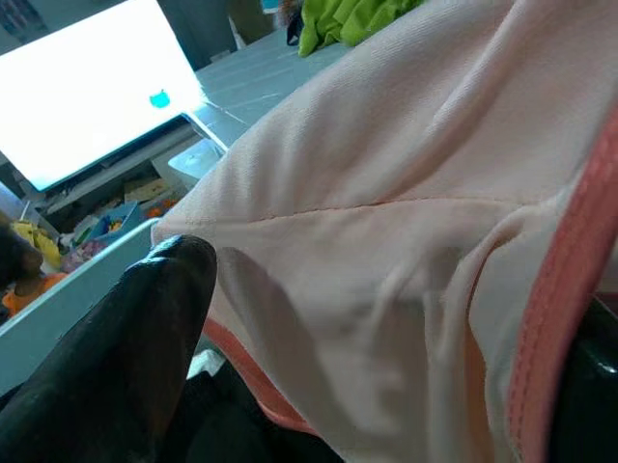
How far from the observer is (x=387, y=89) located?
89 mm

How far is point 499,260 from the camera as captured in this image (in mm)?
76

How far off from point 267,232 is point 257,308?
0.077 ft

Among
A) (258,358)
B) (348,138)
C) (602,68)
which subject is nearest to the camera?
(602,68)

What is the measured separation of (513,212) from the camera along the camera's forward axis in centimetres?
7.6

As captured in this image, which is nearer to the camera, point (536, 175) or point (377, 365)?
point (536, 175)

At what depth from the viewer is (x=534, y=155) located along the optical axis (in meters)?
0.08

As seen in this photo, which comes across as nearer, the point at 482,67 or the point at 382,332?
the point at 482,67

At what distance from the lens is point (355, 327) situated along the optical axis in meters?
0.10

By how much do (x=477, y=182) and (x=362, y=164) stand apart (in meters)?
0.03

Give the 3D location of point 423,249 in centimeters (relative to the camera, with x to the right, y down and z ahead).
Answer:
(2.5, 0.4, 9.1)

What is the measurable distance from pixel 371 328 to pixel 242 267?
0.04 m

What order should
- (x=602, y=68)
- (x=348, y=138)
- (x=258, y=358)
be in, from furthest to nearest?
(x=258, y=358), (x=348, y=138), (x=602, y=68)

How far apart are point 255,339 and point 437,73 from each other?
0.290 ft

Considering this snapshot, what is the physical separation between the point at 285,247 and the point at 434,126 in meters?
0.05

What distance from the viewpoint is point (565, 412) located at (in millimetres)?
61

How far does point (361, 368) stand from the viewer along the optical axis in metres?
0.11

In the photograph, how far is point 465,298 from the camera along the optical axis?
0.276 feet

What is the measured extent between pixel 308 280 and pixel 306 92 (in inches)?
1.97

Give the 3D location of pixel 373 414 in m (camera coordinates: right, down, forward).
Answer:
(0.017, 0.053, 0.114)

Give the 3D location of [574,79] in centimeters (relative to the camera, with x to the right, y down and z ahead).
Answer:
(4.7, -2.8, 7.1)

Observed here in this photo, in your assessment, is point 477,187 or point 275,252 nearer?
point 477,187

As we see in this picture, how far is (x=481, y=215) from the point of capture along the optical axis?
8.1 cm
